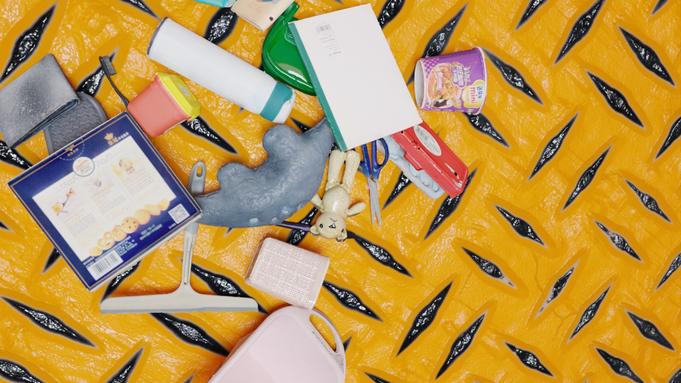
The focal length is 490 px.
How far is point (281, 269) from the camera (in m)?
0.758
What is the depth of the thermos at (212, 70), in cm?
74.8
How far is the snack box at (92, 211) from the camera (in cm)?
67.8
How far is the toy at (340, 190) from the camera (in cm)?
81.7
